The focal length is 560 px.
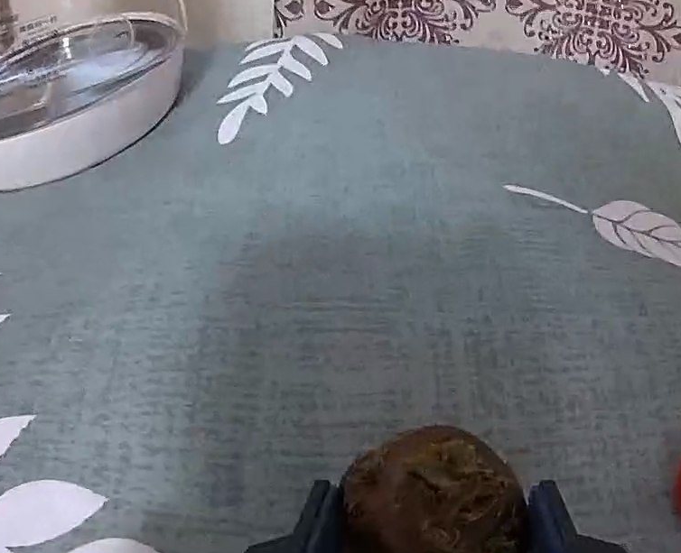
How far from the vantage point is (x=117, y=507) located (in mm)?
121

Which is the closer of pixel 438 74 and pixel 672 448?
pixel 672 448

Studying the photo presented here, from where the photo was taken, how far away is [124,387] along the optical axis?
148 mm

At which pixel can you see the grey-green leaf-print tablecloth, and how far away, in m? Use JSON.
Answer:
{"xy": [347, 271], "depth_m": 0.184}

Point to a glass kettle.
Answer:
(40,13)

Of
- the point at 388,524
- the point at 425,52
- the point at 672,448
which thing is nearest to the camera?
the point at 388,524

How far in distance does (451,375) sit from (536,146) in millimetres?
151

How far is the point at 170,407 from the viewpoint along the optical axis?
0.144 metres

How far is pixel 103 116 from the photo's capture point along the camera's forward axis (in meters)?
0.241

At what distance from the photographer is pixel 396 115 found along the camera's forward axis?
27.0 centimetres

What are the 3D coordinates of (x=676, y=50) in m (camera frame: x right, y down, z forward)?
(0.260, -0.197, 0.367)

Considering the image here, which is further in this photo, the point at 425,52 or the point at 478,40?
the point at 478,40

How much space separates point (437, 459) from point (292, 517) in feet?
0.126

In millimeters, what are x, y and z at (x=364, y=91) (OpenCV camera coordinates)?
(10, -101, 291)

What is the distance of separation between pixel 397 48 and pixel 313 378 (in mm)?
270

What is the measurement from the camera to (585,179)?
9.22 inches

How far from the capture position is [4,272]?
0.616 ft

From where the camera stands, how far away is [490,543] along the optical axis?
0.099 meters

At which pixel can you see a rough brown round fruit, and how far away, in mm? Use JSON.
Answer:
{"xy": [436, 511], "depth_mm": 102}

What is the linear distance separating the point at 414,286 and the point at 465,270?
0.066 feet
